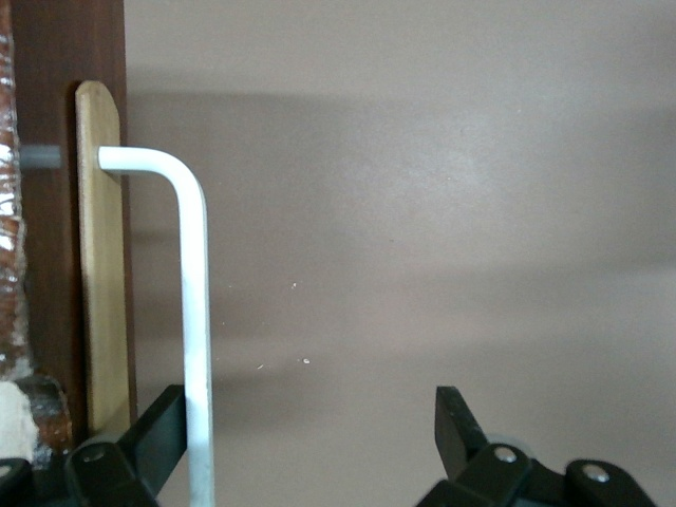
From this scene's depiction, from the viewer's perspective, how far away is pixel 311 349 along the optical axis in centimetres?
29.2

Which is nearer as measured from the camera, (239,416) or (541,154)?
(239,416)

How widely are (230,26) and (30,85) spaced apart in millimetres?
200

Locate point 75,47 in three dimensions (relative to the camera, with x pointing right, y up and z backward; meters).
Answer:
(-0.084, 0.067, -0.129)

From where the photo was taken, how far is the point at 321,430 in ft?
0.968

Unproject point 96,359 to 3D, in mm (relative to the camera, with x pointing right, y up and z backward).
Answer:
(-79, -33, -132)

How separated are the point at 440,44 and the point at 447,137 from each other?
0.221 ft

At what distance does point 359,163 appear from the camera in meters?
0.291

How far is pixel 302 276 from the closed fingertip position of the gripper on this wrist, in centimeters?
13.5

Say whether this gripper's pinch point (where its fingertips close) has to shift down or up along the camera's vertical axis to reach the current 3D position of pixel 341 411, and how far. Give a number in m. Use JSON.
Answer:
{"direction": "down", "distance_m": 0.049}

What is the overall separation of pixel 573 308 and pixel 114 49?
1.106ft

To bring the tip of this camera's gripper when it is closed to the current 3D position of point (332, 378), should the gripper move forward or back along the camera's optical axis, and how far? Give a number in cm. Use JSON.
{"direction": "forward", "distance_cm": 13.1}

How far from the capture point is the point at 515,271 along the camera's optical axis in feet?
1.022

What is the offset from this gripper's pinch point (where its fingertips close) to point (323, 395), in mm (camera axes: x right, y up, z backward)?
(-2, -37, -130)

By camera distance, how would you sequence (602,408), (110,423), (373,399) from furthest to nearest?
(602,408) > (373,399) > (110,423)

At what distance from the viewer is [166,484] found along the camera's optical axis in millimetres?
282

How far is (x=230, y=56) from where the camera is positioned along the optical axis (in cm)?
27.6

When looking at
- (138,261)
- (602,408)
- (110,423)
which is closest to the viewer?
(110,423)

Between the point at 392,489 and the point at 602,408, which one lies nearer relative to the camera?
the point at 392,489

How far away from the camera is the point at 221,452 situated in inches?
11.24

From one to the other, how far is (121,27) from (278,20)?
0.478 feet

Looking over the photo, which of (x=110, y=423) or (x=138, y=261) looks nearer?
(x=110, y=423)

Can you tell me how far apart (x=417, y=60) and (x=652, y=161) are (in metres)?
0.206

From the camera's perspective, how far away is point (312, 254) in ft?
0.949

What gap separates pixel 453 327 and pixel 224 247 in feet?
0.579

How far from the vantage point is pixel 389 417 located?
0.991 feet

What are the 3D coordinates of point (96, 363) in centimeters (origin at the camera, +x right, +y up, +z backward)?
(-7.9, -3.4, -13.2)
